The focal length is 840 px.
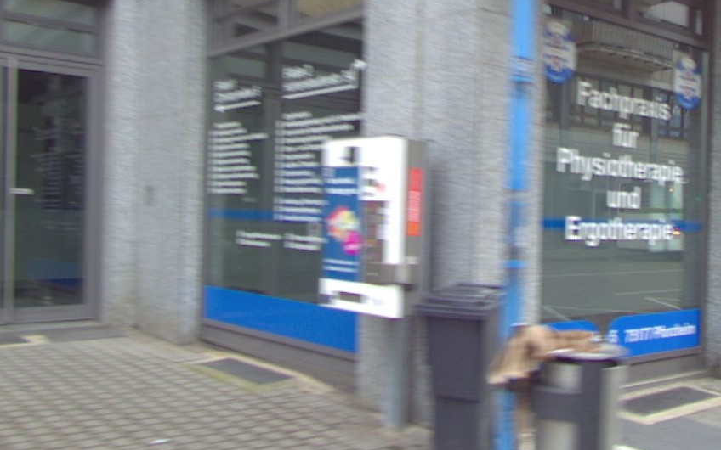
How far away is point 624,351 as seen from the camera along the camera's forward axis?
20.5ft

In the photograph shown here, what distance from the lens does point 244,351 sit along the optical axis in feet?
24.9

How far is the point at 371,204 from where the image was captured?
501 cm

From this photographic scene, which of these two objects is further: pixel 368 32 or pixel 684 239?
pixel 684 239

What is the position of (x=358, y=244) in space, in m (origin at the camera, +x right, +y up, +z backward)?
(-0.01, -0.11, -5.11)

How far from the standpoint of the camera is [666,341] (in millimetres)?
6623

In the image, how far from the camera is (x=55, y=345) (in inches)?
309

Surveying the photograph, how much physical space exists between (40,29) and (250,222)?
3.04 m

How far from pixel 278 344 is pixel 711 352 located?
144 inches

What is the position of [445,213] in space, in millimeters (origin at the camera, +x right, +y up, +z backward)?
(538, 66, -5245)

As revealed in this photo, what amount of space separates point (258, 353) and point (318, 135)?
197 cm

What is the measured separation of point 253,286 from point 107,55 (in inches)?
125

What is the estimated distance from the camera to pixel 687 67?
21.9 feet

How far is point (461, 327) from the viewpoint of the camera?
14.9 feet

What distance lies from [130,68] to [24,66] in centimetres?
102

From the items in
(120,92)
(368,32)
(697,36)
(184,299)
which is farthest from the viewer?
(120,92)

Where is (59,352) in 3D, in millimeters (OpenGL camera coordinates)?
(-2650, -1092, -7591)

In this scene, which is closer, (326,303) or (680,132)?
(326,303)

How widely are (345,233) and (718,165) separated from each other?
11.7ft

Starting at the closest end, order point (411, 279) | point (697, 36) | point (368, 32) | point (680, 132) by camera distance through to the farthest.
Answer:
point (411, 279) < point (368, 32) < point (697, 36) < point (680, 132)

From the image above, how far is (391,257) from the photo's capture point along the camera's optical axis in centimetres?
483

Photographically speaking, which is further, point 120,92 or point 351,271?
point 120,92

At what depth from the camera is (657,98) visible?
6.42 meters
